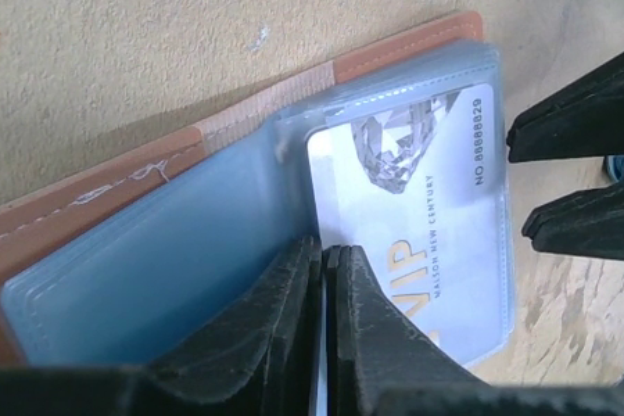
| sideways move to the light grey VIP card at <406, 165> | right 2.1cm |
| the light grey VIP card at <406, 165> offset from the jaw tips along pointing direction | 1.8cm |
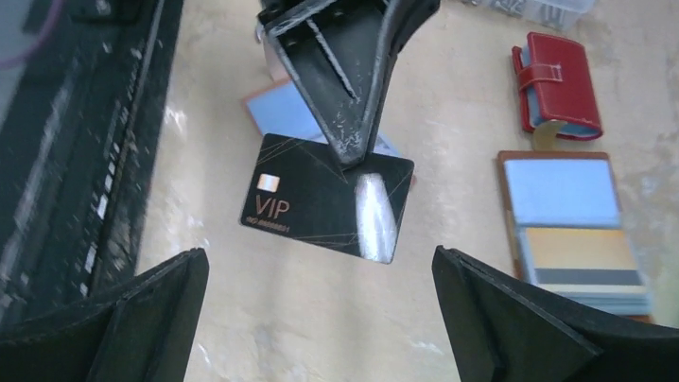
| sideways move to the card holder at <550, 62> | right 22.3cm |
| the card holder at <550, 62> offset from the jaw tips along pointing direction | 26.8cm |
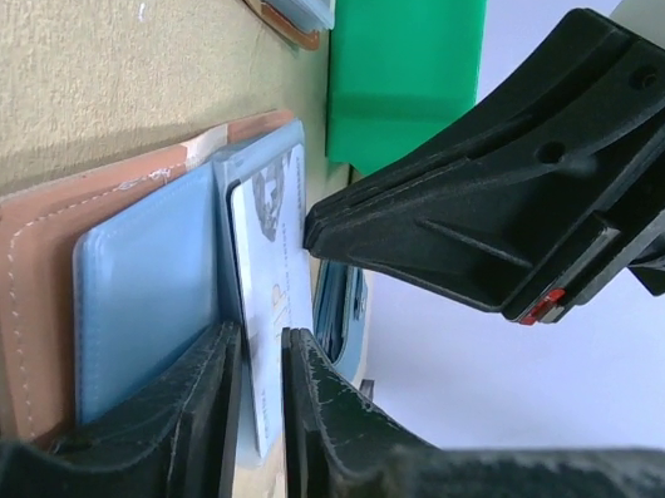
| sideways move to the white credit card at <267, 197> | right 0.2cm |
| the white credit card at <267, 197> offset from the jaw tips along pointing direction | 3.3cm |
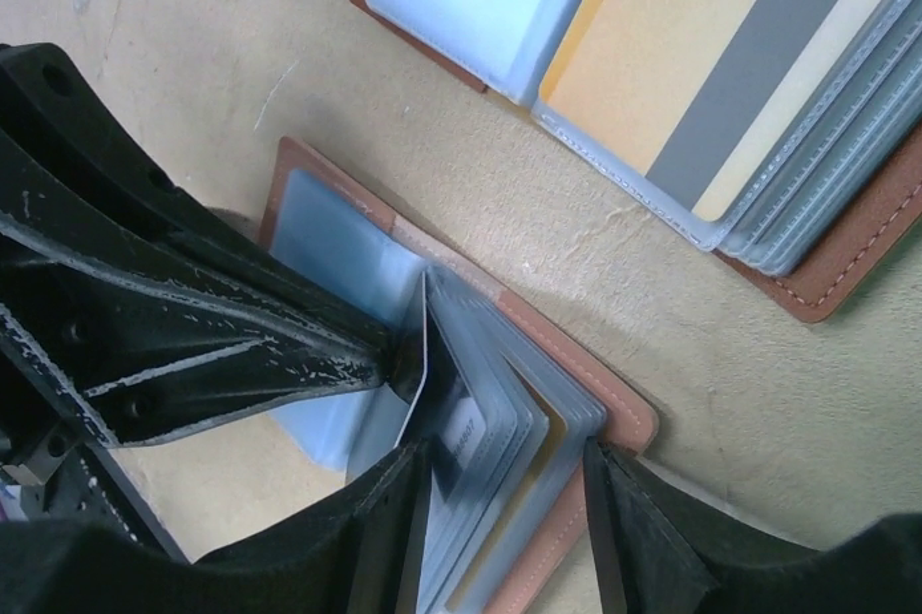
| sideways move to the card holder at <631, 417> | right 3.3cm |
